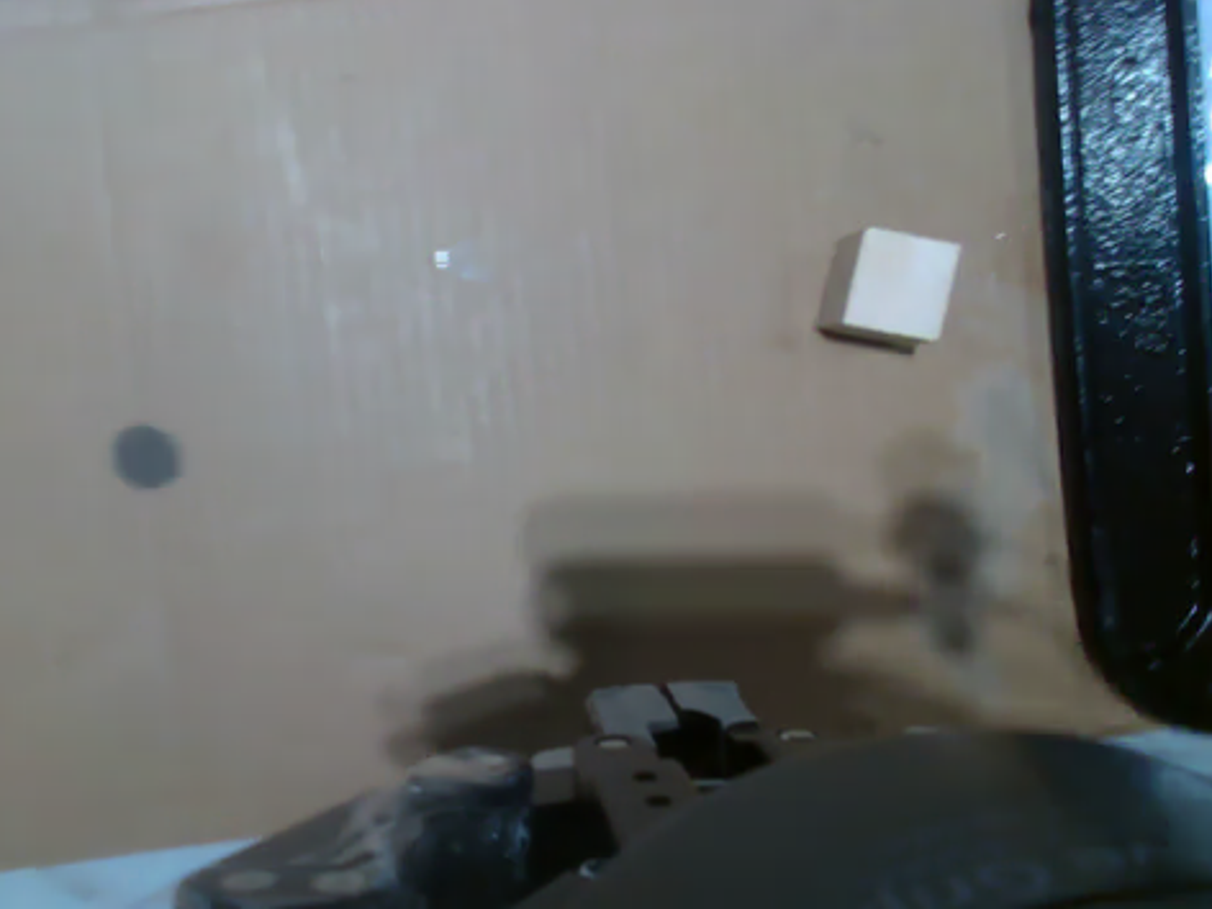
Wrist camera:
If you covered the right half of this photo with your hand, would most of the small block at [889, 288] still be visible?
No.
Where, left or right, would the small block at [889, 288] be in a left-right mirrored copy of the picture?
Left.
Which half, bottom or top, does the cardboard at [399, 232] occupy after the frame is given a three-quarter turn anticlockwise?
Top.
